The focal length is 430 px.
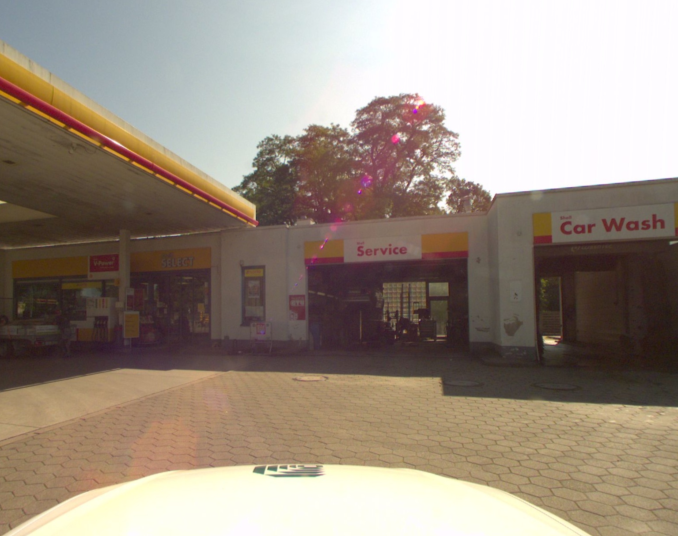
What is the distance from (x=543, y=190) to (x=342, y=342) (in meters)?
9.08

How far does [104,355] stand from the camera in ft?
45.4

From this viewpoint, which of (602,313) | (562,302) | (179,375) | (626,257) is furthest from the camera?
(562,302)

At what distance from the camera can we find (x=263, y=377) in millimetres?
9295

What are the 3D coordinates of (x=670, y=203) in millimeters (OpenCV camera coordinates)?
(7948, -1495, 11870)

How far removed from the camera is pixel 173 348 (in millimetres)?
15512

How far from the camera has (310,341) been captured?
51.8ft

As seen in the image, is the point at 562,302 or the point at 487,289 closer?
the point at 487,289

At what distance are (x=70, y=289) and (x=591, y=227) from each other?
759 inches

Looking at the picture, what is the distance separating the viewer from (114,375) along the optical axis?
31.2ft

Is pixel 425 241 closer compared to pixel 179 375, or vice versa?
pixel 179 375

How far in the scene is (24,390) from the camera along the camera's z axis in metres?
7.33

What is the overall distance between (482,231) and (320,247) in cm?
532

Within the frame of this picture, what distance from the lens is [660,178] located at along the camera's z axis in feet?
39.0

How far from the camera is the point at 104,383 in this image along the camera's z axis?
8385 millimetres

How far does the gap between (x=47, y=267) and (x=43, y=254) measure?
26.1 inches

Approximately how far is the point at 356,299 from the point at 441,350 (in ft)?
12.4

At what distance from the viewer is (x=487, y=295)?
47.2 ft

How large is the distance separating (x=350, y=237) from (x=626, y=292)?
28.2 ft

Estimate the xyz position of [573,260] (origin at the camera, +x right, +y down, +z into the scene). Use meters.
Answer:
(7.06, -0.16, 14.42)

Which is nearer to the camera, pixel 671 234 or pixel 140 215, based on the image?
pixel 671 234

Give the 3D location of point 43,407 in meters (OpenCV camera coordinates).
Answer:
(-4.69, 2.17, 6.07)

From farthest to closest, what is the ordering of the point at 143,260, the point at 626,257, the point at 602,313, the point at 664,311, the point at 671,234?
the point at 602,313 > the point at 143,260 > the point at 626,257 > the point at 664,311 > the point at 671,234
